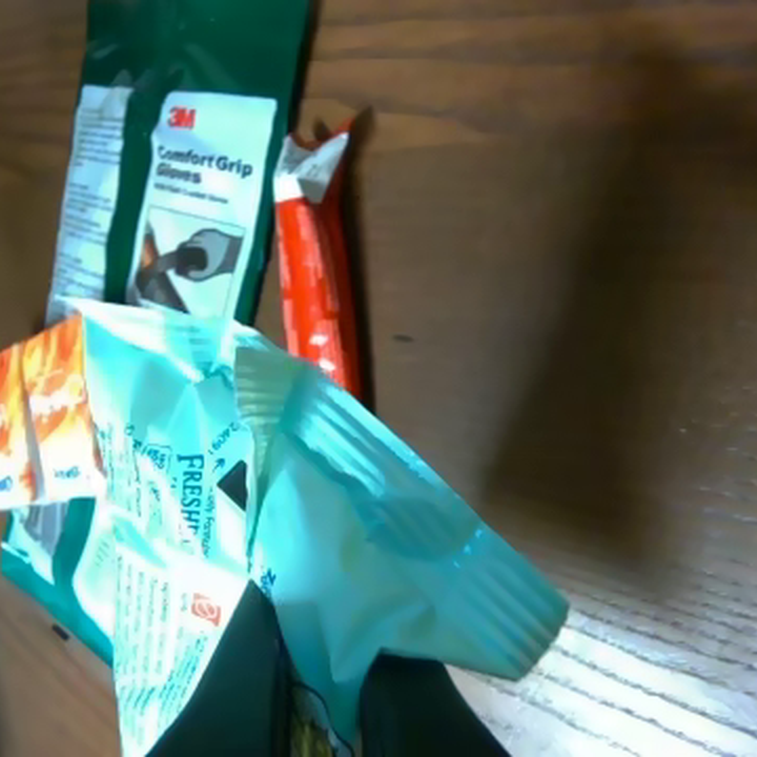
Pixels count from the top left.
> which way in the cam pic up or down so the jaws face the packet at (299,505)
up
